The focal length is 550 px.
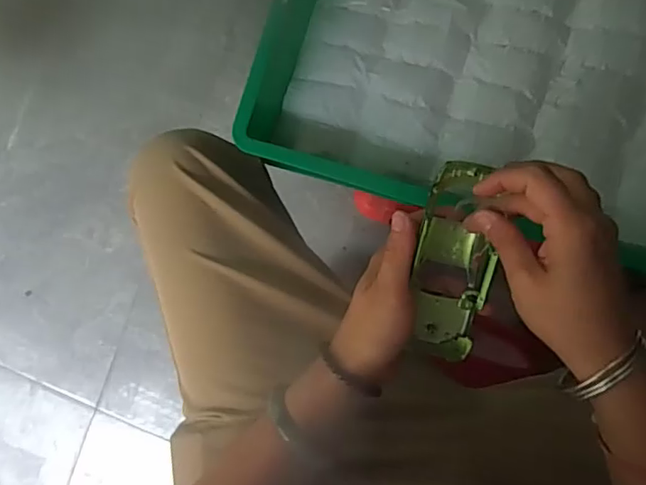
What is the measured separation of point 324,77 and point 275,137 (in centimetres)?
8.0

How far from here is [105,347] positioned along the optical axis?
1067 mm

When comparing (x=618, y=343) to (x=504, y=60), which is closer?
(x=618, y=343)

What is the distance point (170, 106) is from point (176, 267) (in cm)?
68.4

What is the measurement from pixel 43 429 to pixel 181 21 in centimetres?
85.2

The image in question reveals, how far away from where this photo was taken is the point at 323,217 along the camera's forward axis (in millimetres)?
1015

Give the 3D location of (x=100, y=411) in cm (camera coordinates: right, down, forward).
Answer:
(-43.5, 33.0, 105.9)

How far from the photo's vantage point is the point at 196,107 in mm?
1085

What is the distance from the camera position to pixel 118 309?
1.066 metres

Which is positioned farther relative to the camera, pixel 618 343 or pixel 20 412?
pixel 20 412

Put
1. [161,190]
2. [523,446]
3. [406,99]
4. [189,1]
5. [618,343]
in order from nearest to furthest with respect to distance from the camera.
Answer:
[618,343] < [523,446] < [161,190] < [406,99] < [189,1]

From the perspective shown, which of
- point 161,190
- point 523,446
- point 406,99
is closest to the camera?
point 523,446

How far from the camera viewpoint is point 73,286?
43.08 inches

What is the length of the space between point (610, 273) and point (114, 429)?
1.011 meters

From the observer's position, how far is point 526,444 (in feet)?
1.460

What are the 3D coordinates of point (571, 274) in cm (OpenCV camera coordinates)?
(13.2, 1.7, 29.3)

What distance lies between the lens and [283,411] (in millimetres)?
360

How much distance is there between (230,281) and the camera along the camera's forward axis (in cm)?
47.4

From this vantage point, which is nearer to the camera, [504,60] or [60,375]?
[504,60]

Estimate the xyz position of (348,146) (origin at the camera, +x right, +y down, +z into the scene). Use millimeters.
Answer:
(26, -99, 558)

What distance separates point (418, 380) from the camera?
1.546ft

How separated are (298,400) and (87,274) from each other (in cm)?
86.4

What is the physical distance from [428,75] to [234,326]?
0.311 meters
